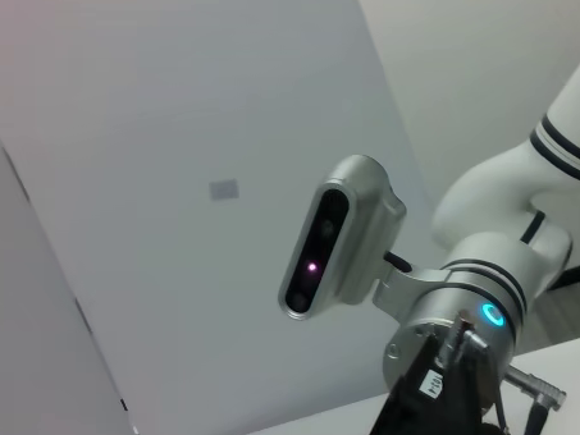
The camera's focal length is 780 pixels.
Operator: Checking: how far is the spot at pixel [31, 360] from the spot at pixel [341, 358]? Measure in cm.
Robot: 32.4 centimetres
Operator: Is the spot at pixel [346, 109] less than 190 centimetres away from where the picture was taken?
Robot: yes
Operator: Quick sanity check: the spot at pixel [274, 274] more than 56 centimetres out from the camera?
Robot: yes
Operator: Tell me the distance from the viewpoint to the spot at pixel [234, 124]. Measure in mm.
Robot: 814 millimetres
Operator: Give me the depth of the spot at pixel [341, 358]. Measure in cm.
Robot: 85.9 centimetres
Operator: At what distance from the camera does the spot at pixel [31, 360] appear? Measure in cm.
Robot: 75.0 centimetres
